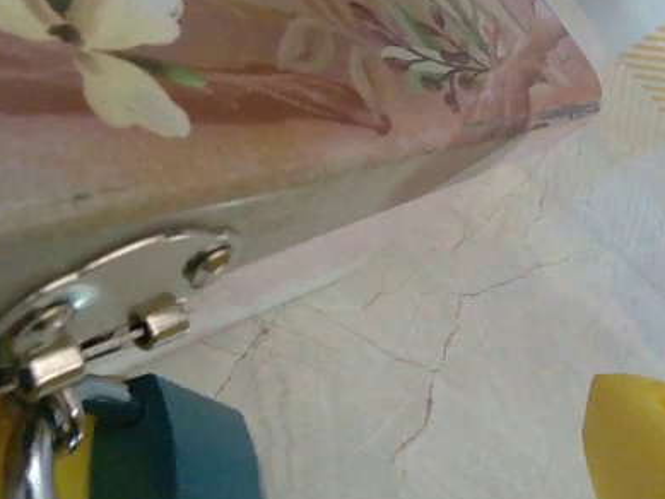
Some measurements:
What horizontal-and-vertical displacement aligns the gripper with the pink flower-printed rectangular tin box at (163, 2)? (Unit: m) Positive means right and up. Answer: (-0.021, 0.056)
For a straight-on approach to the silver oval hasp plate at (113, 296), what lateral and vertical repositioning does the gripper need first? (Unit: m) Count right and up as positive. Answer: (-0.025, 0.032)
